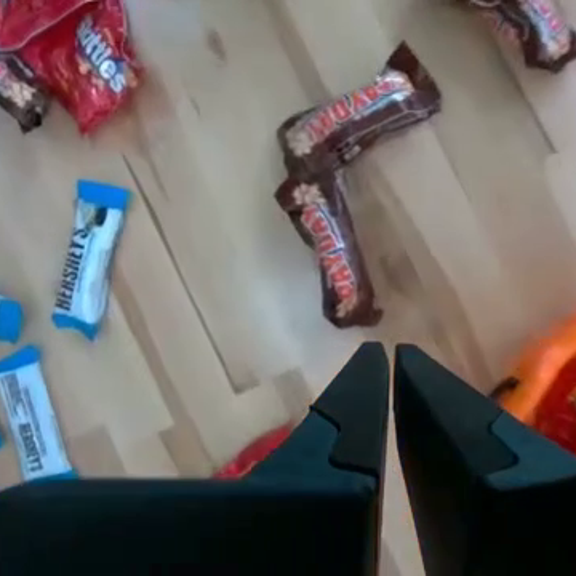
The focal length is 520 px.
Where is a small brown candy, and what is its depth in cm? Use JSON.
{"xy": [333, 130], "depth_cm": 28.4}
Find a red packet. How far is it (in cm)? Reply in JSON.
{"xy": [68, 34], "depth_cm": 31.5}
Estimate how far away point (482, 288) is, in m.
0.301
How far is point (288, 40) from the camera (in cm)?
31.0
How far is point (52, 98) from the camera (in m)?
0.320
